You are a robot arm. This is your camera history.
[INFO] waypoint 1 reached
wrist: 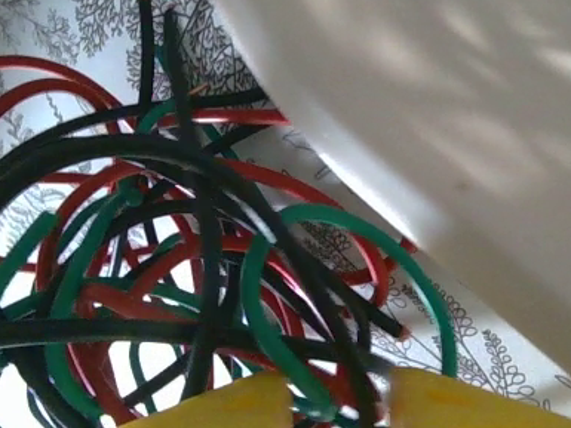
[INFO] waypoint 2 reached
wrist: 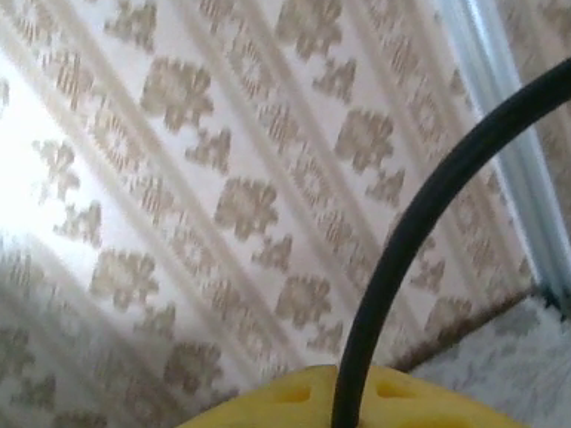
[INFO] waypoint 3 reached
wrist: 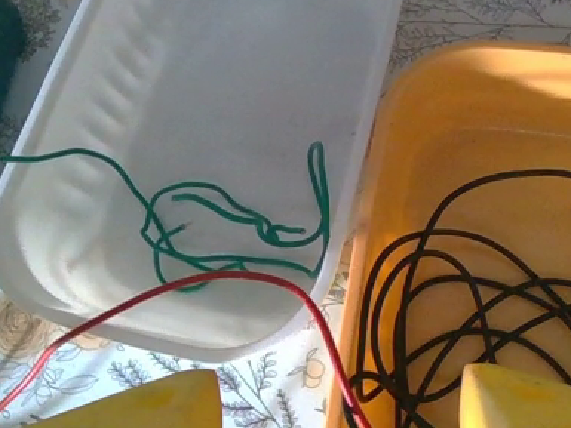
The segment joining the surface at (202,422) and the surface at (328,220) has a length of 23.0 centimeters.
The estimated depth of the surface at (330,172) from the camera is 31.8 centimeters.
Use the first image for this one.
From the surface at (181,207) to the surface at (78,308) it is 3.0 centimeters.
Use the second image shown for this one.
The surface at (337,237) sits 63.5 centimeters from the camera.
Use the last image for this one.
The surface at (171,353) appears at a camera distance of 24.2 centimeters.
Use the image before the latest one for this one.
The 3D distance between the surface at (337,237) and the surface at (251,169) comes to 12.7 centimeters.
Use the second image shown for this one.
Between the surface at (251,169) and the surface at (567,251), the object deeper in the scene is the surface at (567,251).
